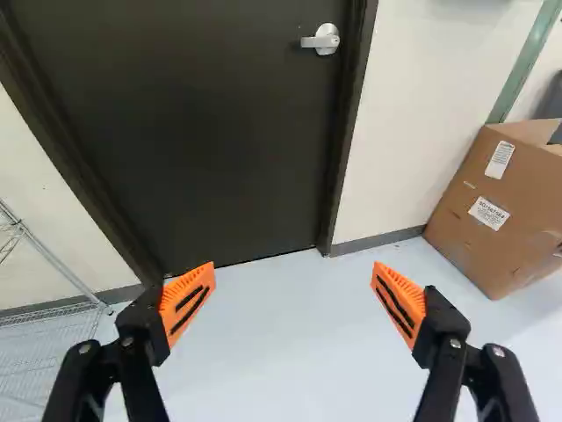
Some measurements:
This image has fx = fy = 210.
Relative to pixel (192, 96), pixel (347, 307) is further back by 294 millimetres.
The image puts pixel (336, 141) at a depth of 862 millimetres.
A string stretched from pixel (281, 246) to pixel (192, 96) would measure 795 millimetres.
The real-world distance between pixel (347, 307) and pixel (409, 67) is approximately 982 millimetres.
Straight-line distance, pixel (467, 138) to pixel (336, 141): 636 millimetres.
